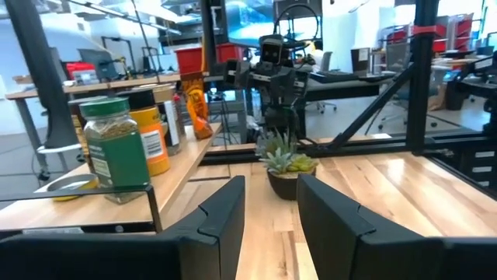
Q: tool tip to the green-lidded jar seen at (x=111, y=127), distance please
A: 20.4 cm.
